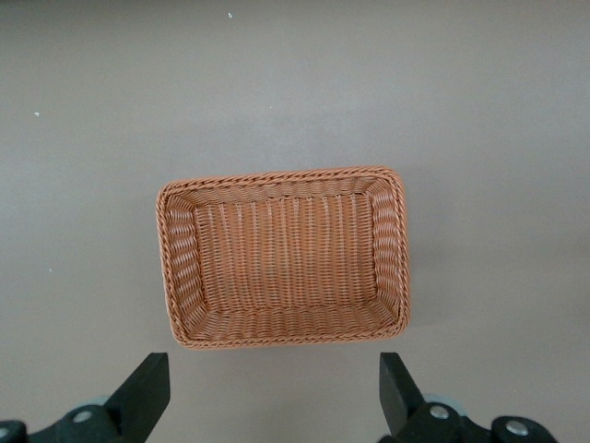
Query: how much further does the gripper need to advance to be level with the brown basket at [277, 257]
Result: Roughly 0.389 m ahead of the tips.
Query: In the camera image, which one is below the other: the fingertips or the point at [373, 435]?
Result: In the camera image, the point at [373, 435] is below the fingertips.
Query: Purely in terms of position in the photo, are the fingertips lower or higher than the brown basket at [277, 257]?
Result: The fingertips are lower in the photo.
